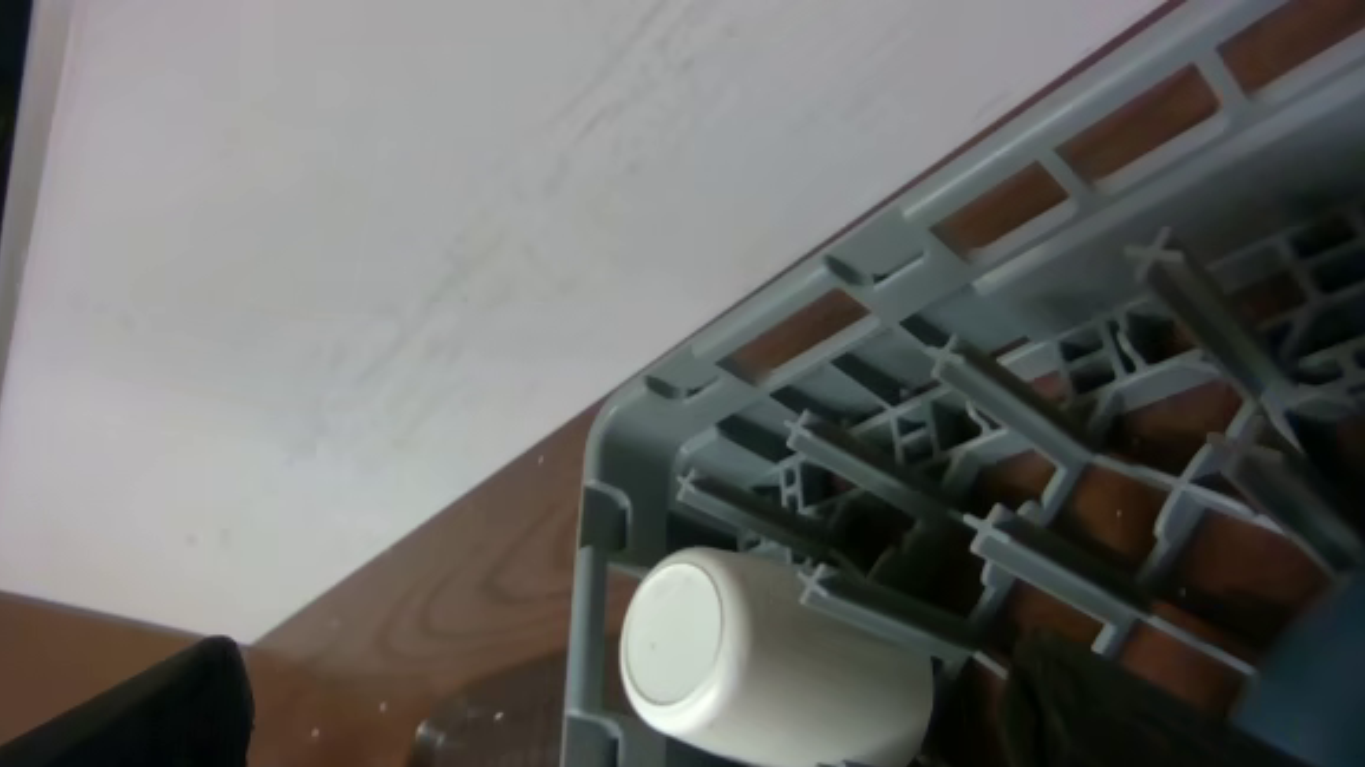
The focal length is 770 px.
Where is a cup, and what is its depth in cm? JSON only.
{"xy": [773, 673], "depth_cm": 21.8}
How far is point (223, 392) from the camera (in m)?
0.58
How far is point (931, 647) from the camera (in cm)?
24.8
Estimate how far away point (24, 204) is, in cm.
44.5
